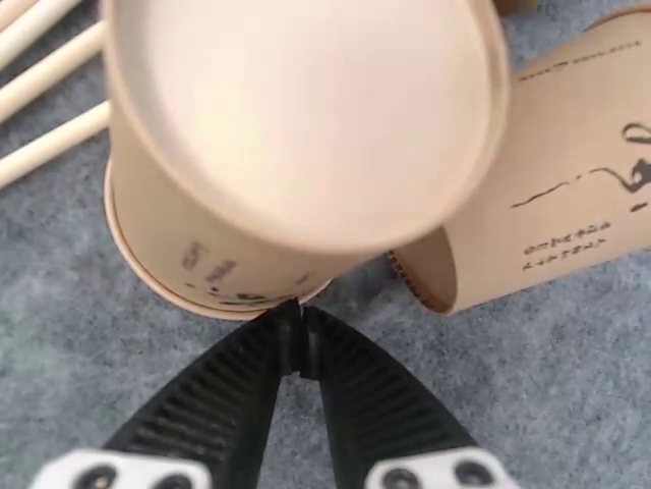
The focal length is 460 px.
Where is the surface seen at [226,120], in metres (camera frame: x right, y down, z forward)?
(-0.015, -0.017, 0.062)

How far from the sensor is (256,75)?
0.064 metres

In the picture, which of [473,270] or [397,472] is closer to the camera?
[397,472]

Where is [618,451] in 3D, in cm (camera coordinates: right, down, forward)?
(11.5, 8.4, 18.6)

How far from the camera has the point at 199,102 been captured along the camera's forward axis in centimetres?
6.2

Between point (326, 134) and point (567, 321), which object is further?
point (567, 321)

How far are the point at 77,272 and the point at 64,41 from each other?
2.55 inches

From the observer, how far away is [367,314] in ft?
0.500

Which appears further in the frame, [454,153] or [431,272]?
[431,272]

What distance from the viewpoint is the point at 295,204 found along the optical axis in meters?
0.063

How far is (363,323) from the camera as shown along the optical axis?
0.152 m

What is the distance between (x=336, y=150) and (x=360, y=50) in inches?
0.60

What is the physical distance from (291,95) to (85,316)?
95mm

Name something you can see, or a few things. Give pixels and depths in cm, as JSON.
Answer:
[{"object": "cup", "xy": [295, 142], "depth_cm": 6.3}]

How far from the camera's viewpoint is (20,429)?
0.117 m

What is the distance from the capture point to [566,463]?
0.580ft

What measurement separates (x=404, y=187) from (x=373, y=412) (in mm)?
49

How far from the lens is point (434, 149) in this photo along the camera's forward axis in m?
0.069
